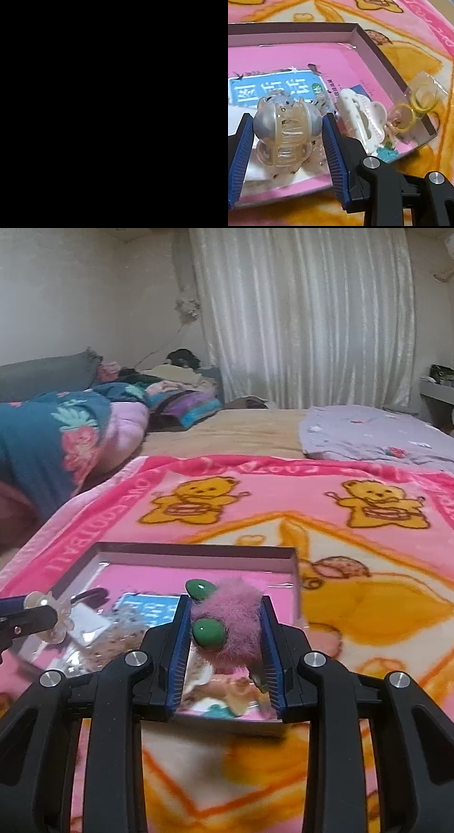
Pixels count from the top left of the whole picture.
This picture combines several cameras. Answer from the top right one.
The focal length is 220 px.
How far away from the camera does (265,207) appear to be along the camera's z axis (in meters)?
0.183

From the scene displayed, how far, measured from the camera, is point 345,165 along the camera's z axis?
0.087 metres

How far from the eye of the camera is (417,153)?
0.952ft

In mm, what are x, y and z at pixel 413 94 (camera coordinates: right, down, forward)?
(93, -20, 274)

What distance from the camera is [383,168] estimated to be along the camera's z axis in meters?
0.086

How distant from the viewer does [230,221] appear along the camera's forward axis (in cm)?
16.3

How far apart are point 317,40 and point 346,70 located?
69 millimetres

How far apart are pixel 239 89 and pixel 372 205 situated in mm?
223

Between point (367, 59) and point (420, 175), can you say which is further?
point (367, 59)

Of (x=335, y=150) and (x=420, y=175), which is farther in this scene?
(x=420, y=175)

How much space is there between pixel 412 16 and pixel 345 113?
466mm

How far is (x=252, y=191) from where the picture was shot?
18.4 centimetres

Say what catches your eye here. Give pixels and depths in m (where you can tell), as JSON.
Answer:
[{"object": "shallow grey box", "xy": [262, 28], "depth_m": 0.282}, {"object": "blue card", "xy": [271, 86]}]

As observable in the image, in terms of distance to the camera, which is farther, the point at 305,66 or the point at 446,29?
the point at 446,29

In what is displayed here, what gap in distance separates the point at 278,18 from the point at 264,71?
13.1 cm

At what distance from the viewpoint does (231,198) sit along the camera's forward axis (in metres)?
0.068

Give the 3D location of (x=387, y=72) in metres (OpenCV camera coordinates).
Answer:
(0.070, -0.057, 0.326)

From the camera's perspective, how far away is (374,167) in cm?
8.5
